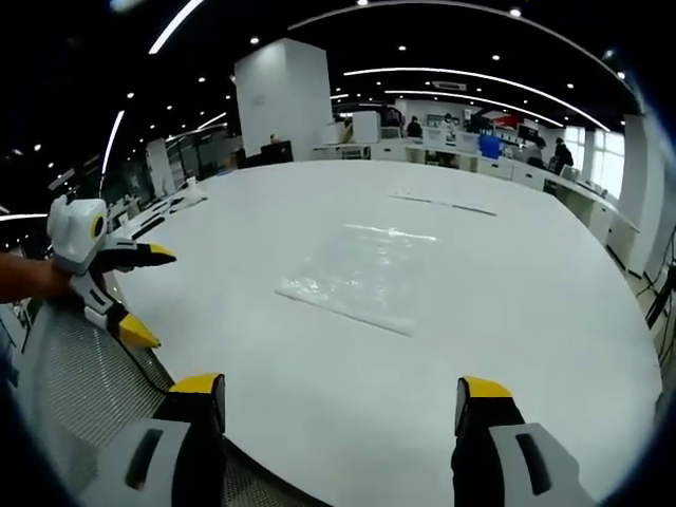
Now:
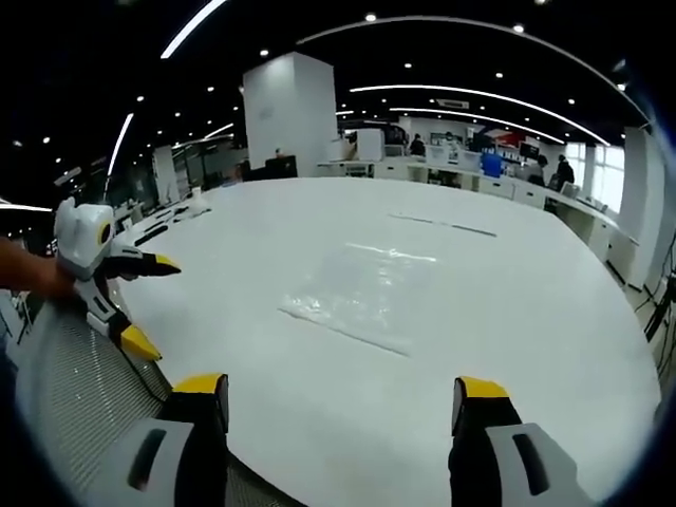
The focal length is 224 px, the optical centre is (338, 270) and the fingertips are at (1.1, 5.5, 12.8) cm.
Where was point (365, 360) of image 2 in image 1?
[366, 342]
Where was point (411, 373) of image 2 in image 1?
[412, 354]
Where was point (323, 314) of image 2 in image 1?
[321, 295]
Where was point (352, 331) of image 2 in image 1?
[352, 312]
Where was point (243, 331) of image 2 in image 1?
[240, 316]
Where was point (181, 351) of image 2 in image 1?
[179, 340]
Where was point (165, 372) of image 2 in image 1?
[163, 362]
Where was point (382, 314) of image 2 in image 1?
[382, 294]
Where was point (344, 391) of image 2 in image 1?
[345, 374]
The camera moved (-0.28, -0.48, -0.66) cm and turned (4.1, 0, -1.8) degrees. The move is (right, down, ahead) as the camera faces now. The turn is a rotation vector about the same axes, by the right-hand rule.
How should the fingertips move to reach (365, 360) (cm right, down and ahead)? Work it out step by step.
In image 1: (366, 342)
Lens distortion: small
Without the rotation = (366, 342) rotated by (-4.1, 0, 1.8) degrees = (364, 361)
Shift in x = 364 - 365 = -1 px, too small to triangulate
Depth ≈ 20.6 cm
Right of the camera ≈ 2.7 cm
Down from the camera ≈ 8.8 cm
Offset = (right, down, depth) - fingertips = (2.7, 8.8, 20.6) - (1.1, 5.5, 12.8) = (1.6, 3.3, 7.8) cm
Between the fingers? no
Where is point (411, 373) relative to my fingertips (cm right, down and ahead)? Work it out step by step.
In image 1: (412, 354)
Lens distortion: too large to triangulate
Depth ≈ 18.7 cm
Right of the camera ≈ 6.8 cm
Down from the camera ≈ 9.7 cm
Offset = (right, down, depth) - fingertips = (6.8, 9.7, 18.7) - (1.1, 5.5, 12.8) = (5.7, 4.2, 5.9) cm
Between the fingers? no
